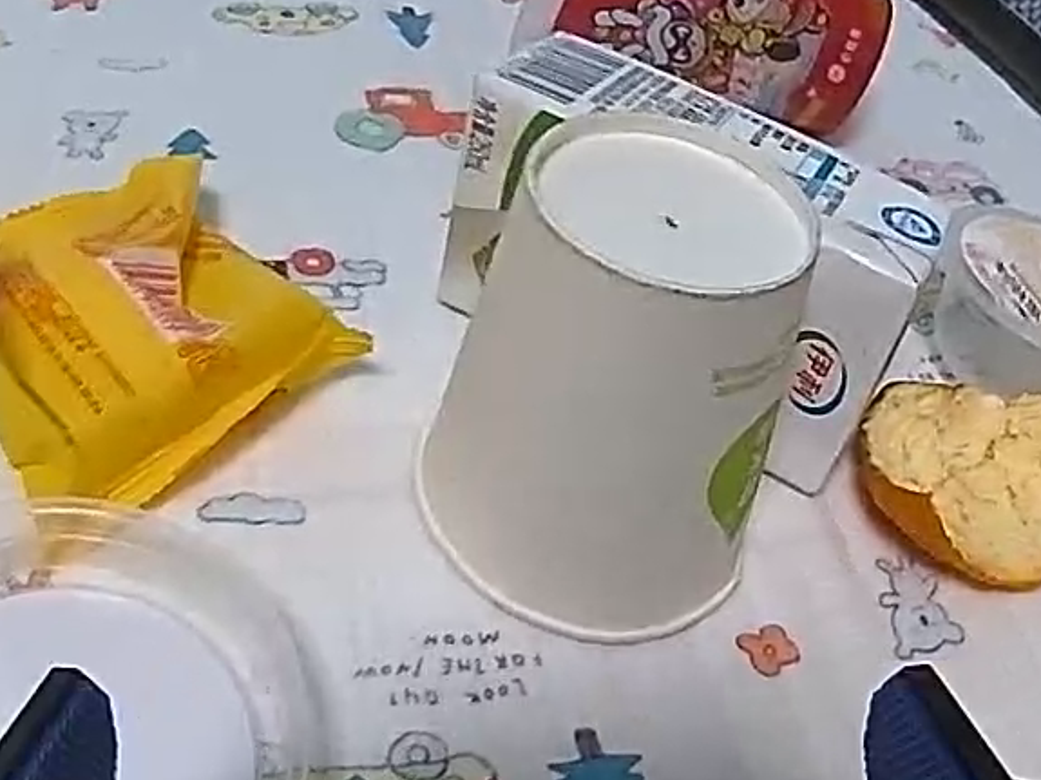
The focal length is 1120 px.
1. Quick check: how far is the barcode carton at (871, 221) from the paper cup at (600, 433)? Answer in cm. Roughly is fine. Answer in a sentence.
I'd say 8 cm.
2. The yellow wrapper at (118, 335) is how far from the camera? Answer in cm. Roughly is fine. Answer in a sentence.
The yellow wrapper at (118, 335) sits about 22 cm away.
3. To pick up the paper cup at (600, 433), how wide is it across? Answer in cm. Roughly is fine. Tell me briefly.
Around 6 cm across.
4. Give the true size of the paper cup at (600, 433) along its longest axis. Answer in cm. Roughly is fine. Tell me briefly.
10 cm, roughly.
5. Ranking the barcode carton at (871, 221) and the paper cup at (600, 433) by distance from the camera, which comes out farther? Answer in a sentence.
It's the barcode carton.
